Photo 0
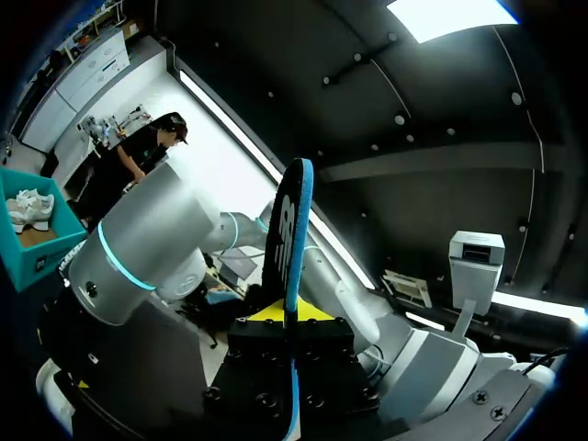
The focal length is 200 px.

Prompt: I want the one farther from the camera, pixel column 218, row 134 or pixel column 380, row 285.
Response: Pixel column 380, row 285.

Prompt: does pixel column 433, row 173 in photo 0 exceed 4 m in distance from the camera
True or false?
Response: False.

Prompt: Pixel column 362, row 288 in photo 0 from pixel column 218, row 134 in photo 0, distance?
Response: 4.73 m.

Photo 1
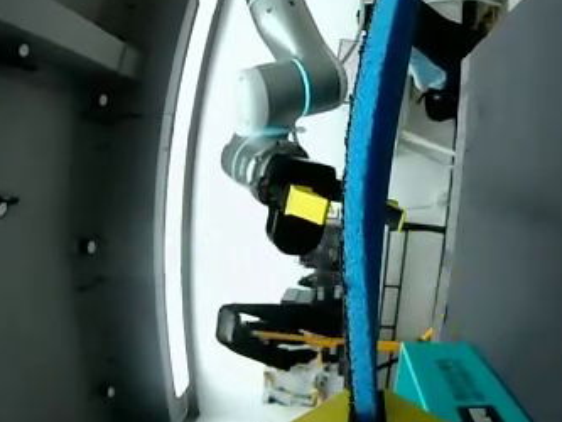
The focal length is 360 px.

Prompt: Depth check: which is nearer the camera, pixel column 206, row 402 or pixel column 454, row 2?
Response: Pixel column 454, row 2.

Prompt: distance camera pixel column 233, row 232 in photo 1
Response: 3.27 m.

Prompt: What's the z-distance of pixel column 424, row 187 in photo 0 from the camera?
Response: 2.15 m.

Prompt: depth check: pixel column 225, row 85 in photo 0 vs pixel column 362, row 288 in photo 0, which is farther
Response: Pixel column 362, row 288 in photo 0.

